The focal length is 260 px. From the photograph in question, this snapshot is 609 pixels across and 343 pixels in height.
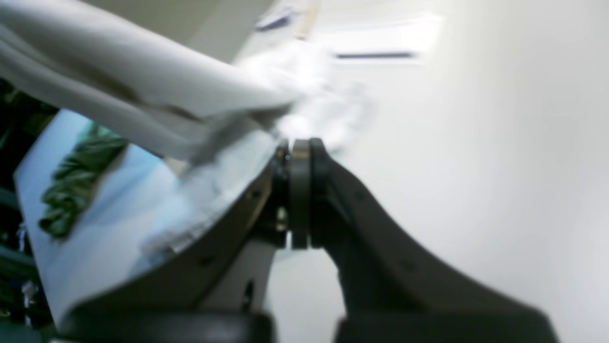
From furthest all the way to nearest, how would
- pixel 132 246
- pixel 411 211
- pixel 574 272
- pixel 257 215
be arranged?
1. pixel 132 246
2. pixel 411 211
3. pixel 574 272
4. pixel 257 215

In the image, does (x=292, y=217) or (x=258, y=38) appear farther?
(x=258, y=38)

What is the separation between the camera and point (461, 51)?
333 mm

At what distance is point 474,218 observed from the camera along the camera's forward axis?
9.66 inches

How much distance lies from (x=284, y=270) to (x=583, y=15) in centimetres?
43.9

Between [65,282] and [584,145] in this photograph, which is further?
[65,282]

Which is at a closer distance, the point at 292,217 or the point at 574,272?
the point at 292,217

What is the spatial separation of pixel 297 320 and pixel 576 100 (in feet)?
1.165

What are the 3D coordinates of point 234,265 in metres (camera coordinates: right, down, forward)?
(-0.016, 0.022, 0.061)

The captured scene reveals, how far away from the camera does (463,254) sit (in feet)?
0.776

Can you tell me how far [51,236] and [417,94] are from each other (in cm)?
84.6

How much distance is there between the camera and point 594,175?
0.715 feet

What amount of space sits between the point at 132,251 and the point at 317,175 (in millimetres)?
486

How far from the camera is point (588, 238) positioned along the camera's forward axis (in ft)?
0.666

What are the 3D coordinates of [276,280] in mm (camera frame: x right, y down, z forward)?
(-34, 128, 306)

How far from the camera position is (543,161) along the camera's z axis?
24.0 cm

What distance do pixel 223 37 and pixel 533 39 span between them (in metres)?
0.545

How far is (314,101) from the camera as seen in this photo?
1.291 ft

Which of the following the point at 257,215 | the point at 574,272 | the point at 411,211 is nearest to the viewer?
the point at 257,215

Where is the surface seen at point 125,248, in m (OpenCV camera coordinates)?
(-0.320, 0.136, 0.462)

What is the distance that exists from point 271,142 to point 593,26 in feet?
1.267

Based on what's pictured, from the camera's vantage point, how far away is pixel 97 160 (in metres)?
0.643

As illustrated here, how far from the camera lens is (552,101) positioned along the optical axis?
259 mm
